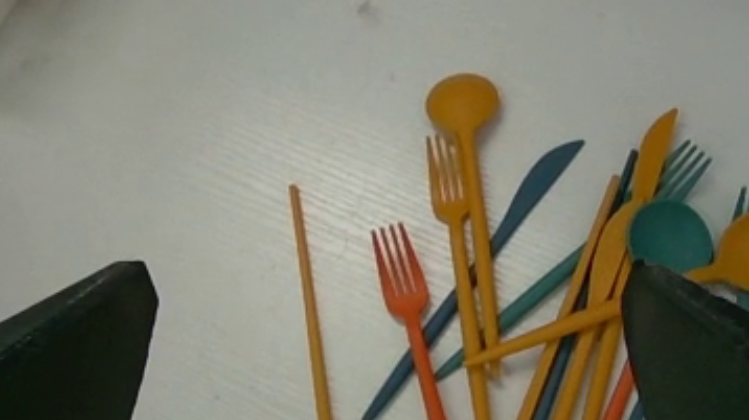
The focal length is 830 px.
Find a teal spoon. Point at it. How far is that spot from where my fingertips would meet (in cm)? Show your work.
Where the fingertips would meet: pixel (382, 281), depth ≈ 14.9 cm
Teal spoon: pixel (672, 232), depth ≈ 40.4 cm
Forward = object depth - fingertip depth = 40.4 - 14.9 = 25.5 cm
Right of the fingertips ≈ 14.3 cm
Down from the fingertips ≈ 1.2 cm
Total distance = sqrt(forward^2 + right^2 + down^2) = sqrt(25.5^2 + 14.3^2 + 1.2^2) = 29.3 cm
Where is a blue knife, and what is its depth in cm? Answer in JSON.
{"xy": [513, 218], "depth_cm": 43.4}
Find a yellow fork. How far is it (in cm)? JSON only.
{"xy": [457, 276], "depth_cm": 42.0}
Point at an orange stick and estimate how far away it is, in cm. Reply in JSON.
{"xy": [316, 358], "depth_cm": 42.4}
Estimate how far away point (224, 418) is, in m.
0.423
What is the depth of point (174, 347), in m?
0.445
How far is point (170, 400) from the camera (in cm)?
43.3
